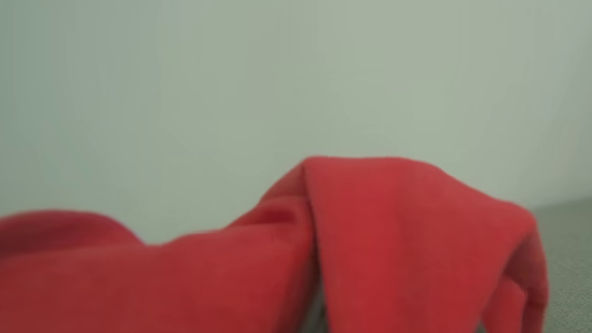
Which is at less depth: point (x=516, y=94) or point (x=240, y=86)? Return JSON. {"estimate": "point (x=240, y=86)"}
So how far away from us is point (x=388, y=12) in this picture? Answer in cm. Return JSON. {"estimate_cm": 54.0}
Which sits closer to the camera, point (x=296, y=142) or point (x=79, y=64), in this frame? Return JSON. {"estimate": "point (x=79, y=64)"}
